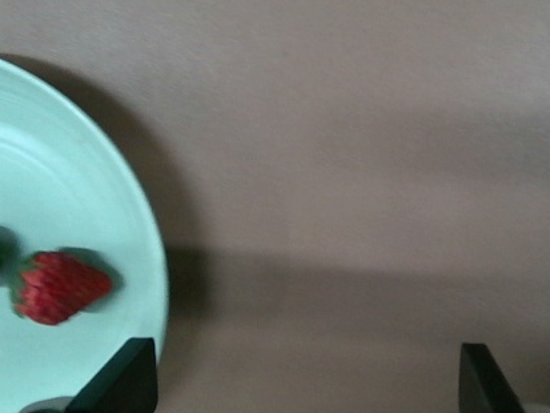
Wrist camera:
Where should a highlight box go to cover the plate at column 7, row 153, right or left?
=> Left.
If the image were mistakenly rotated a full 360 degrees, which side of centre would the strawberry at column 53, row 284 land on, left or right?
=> Left.
